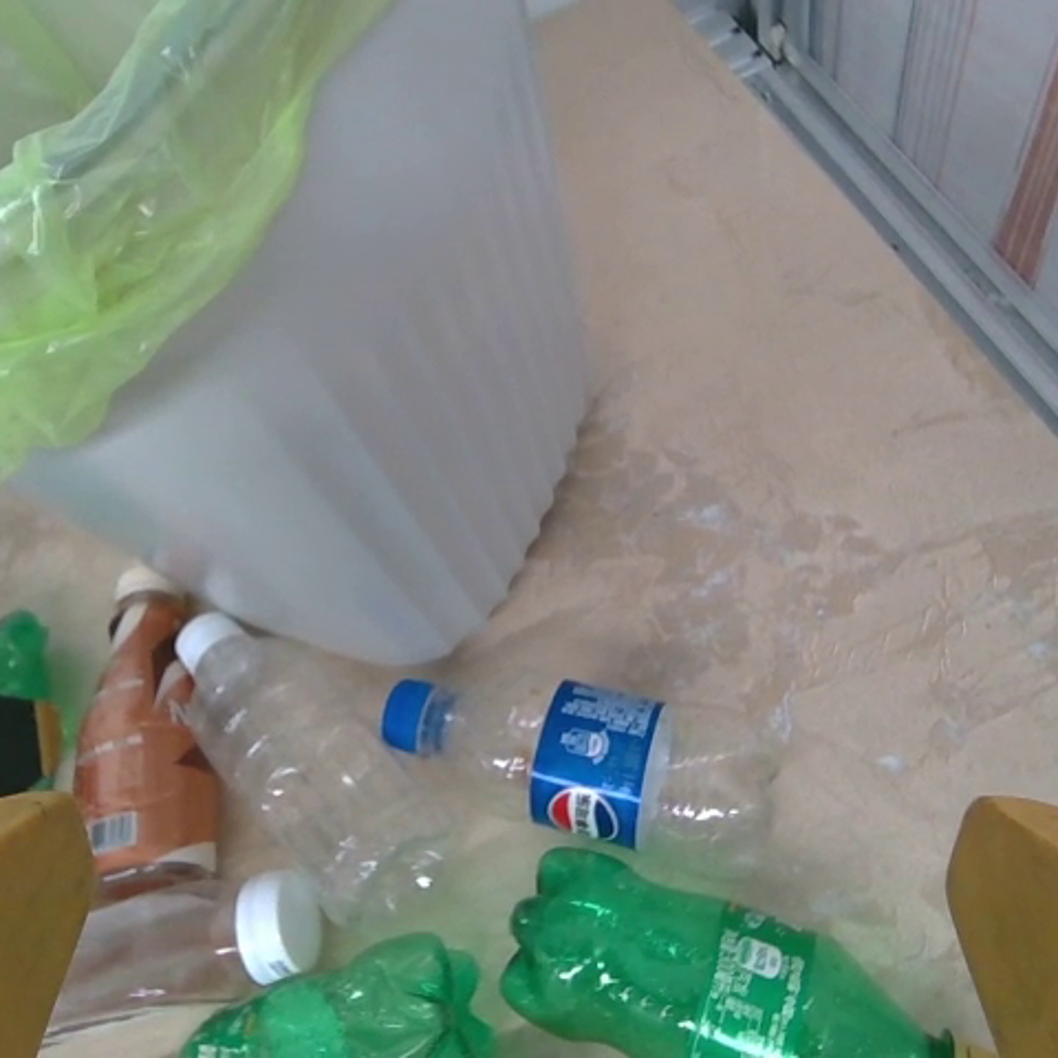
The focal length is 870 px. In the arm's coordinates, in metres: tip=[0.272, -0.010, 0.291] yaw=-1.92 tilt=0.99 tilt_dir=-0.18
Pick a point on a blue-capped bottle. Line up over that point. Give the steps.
Blue-capped bottle: at (653, 776)
Where the gripper would land: (692, 944)
Error right in the image ≈ -0.009 m
Error up in the image ≈ 0.054 m
Image right, in the arm's axes = (cos(yaw), sin(yaw)) = (cos(-1.92), sin(-1.92)) = (-0.342, -0.940)
Image up, in the arm's axes = (-sin(yaw), cos(yaw)) = (0.940, -0.342)
Move = error right × image right + error up × image up = -0.009 × (-0.342, -0.940) + 0.054 × (0.940, -0.342) = (0.054, -0.010) m
Target = tip + move = (0.272, -0.010) + (0.054, -0.010) = (0.326, -0.020) m
Distance to move = √(0.054² + (-0.010)²) = 0.055 m
Lined up before moving (within 0.02 m)? 0.055 ≥ 0.02, so no
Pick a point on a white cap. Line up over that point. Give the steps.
White cap: at (276, 909)
Where the gripper would land: (692, 944)
Error right in the image ≈ -0.156 m
Error up in the image ≈ 0.013 m
Image right, in the arm's axes = (cos(yaw), sin(yaw)) = (cos(-1.92), sin(-1.92)) = (-0.342, -0.940)
Image up, in the arm's axes = (-sin(yaw), cos(yaw)) = (0.940, -0.342)
Move = error right × image right + error up × image up = -0.156 × (-0.342, -0.940) + 0.013 × (0.940, -0.342) = (0.066, 0.142) m
Target = tip + move = (0.272, -0.010) + (0.066, 0.142) = (0.338, 0.132) m
Distance to move = √(0.066² + 0.142²) = 0.157 m
Lined up before moving (within 0.02 m)? 0.157 ≥ 0.02, so no
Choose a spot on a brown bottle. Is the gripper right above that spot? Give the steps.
Brown bottle: at (144, 781)
Where the gripper would land: (692, 944)
Error right in the image ≈ -0.220 m
Error up in the image ≈ 0.063 m
Image right, in the arm's axes = (cos(yaw), sin(yaw)) = (cos(-1.92), sin(-1.92)) = (-0.342, -0.940)
Image up, in the arm's axes = (-sin(yaw), cos(yaw)) = (0.940, -0.342)
Move = error right × image right + error up × image up = -0.220 × (-0.342, -0.940) + 0.063 × (0.940, -0.342) = (0.134, 0.185) m
Target = tip + move = (0.272, -0.010) + (0.134, 0.185) = (0.406, 0.175) m
Distance to move = √(0.134² + 0.185²) = 0.228 m
Lined up (within 0.02 m)? 0.228 ≥ 0.02, so no
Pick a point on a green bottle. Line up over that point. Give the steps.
Green bottle: at (629, 964)
Where the gripper would land: (692, 944)
Error right in the image ≈ -0.022 m
Error up in the image ≈ -0.006 m
Image right, in the arm's axes = (cos(yaw), sin(yaw)) = (cos(-1.92), sin(-1.92)) = (-0.342, -0.940)
Image up, in the arm's axes = (-sin(yaw), cos(yaw)) = (0.940, -0.342)
Move = error right × image right + error up × image up = -0.022 × (-0.342, -0.940) + (-0.006) × (0.940, -0.342) = (0.002, 0.023) m
Target = tip + move = (0.272, -0.010) + (0.002, 0.023) = (0.274, 0.013) m
Distance to move = √(0.002² + 0.023²) = 0.023 m
Lined up before moving (within 0.02 m)? 0.023 ≥ 0.02, so no
